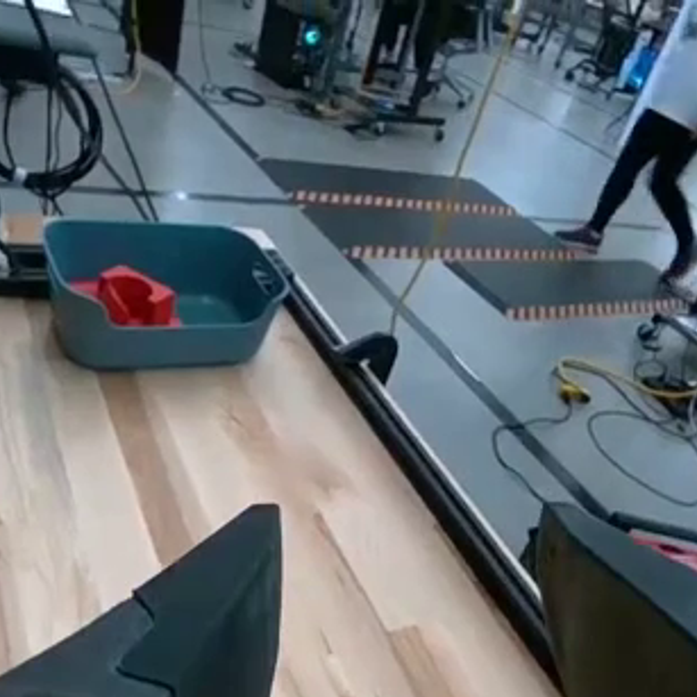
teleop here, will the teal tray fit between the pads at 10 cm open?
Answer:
no
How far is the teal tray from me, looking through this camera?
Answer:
Looks like 76.2 cm.
